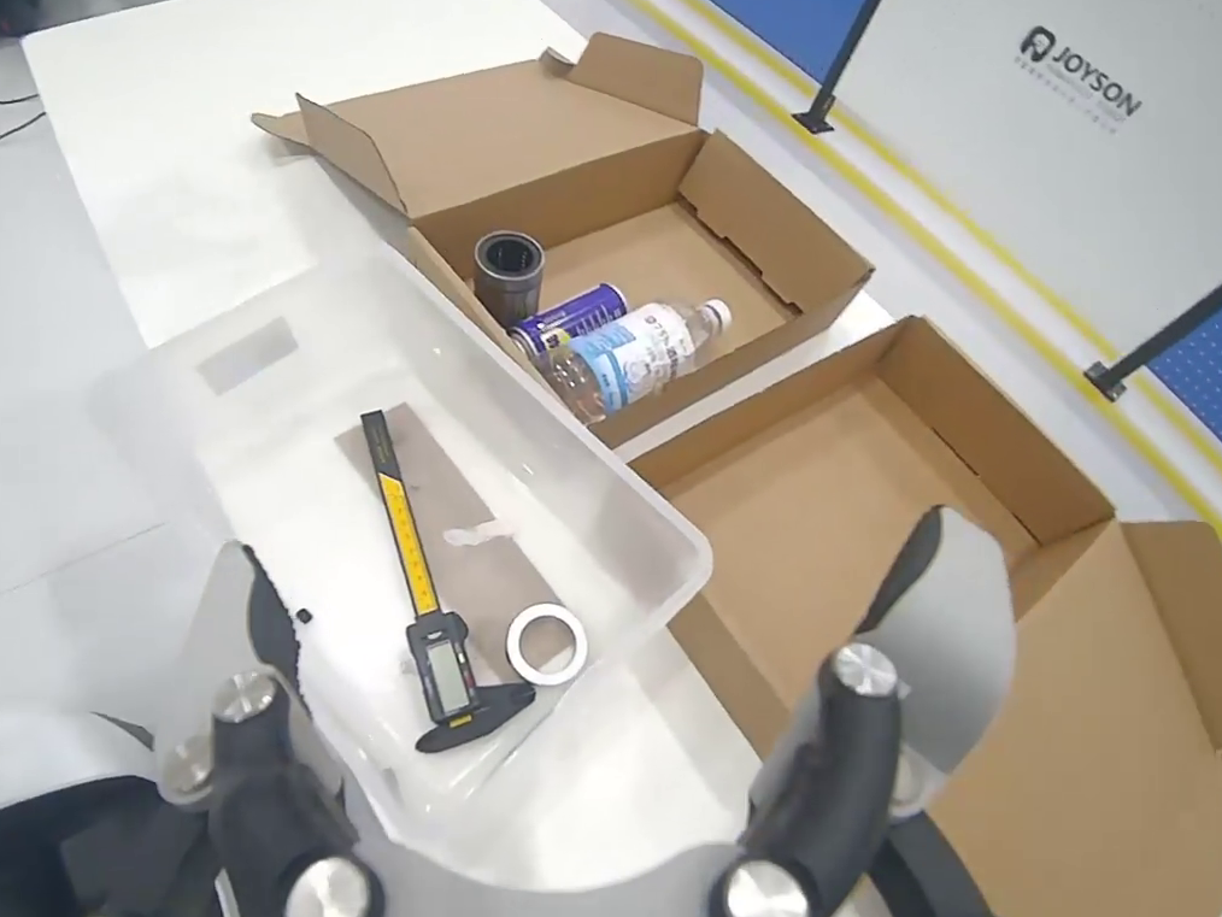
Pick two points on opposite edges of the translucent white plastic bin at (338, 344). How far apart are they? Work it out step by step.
True size ≈ 30.8 cm
Edge pixels: (271, 290), (561, 704)
Apparent size = √((561 - 271)² + (704 - 290)²) = 505 px
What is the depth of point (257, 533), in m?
0.37
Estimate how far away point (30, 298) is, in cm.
130.8
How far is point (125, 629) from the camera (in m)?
1.01
